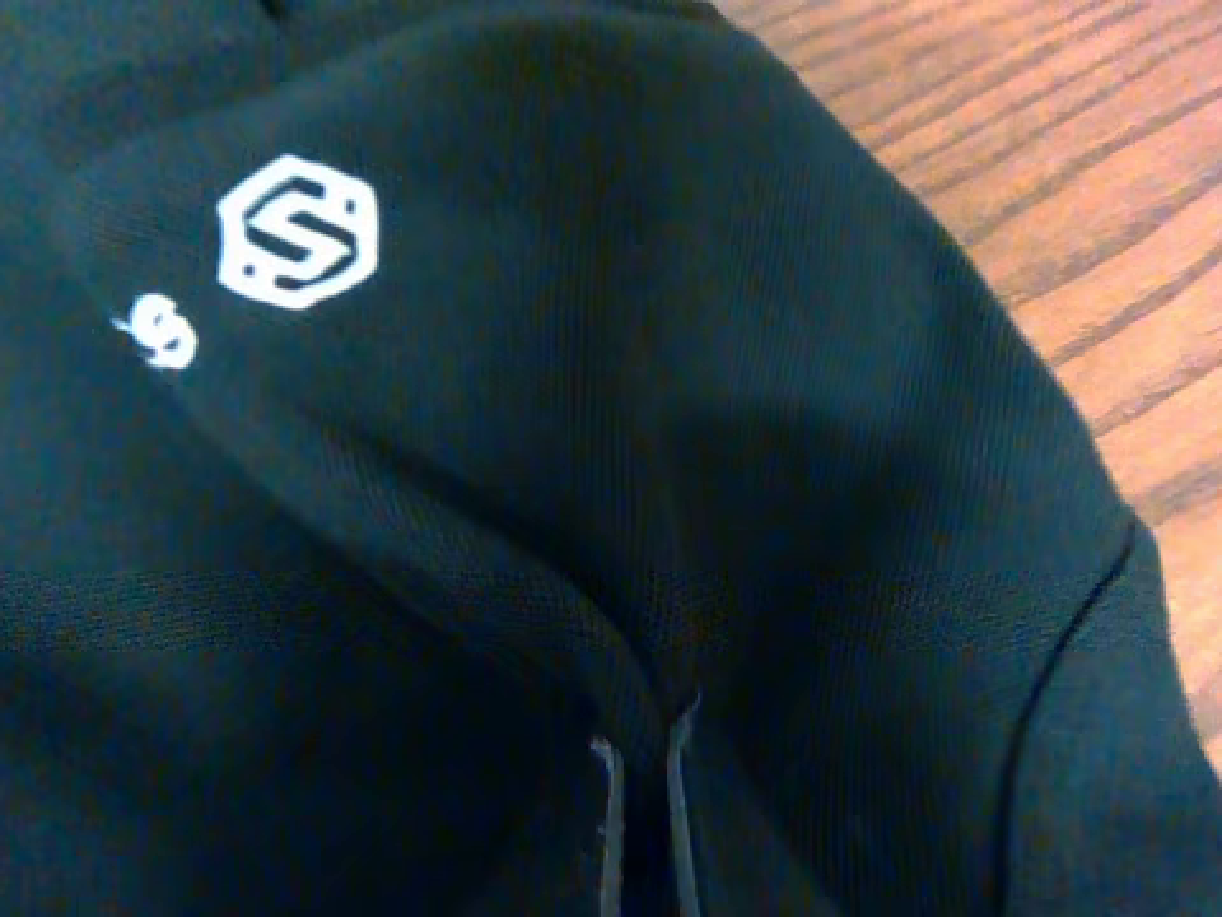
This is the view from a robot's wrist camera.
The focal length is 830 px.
compared to the garment at (490, 538), the white logo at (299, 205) is more to the left in this shot.
Vertical direction in the photo, the garment at (490, 538) to the white logo: up.
